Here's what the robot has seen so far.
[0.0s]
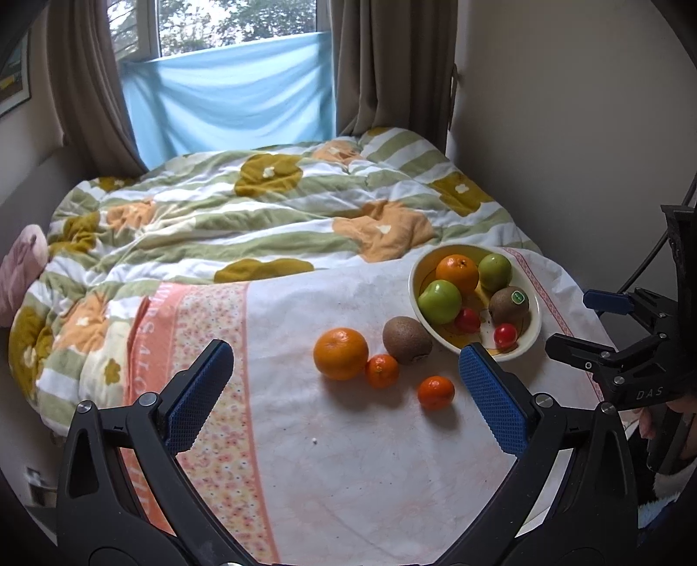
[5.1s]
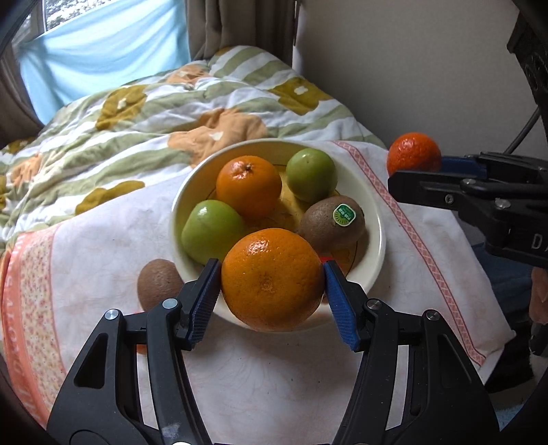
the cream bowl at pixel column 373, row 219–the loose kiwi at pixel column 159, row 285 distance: 19.9 cm
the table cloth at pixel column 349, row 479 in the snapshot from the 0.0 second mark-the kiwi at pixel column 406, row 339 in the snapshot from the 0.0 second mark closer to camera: The table cloth
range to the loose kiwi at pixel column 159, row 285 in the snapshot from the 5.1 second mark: 13.5 cm
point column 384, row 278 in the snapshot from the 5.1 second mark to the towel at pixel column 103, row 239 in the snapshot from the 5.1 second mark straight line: 31.4 cm
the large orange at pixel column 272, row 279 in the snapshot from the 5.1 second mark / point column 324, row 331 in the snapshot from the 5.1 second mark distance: 10.8 cm
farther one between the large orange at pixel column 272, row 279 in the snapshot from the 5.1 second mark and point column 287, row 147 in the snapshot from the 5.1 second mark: Point column 287, row 147 in the snapshot from the 5.1 second mark
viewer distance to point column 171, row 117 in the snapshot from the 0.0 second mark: 104.6 cm
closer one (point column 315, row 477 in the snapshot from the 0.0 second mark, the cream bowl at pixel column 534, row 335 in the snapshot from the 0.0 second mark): Point column 315, row 477 in the snapshot from the 0.0 second mark
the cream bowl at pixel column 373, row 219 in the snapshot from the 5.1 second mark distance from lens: 19.1 cm
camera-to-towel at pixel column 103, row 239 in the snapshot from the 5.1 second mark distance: 18.4 cm
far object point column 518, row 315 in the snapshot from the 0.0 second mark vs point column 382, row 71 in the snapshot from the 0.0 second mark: Point column 382, row 71 in the snapshot from the 0.0 second mark
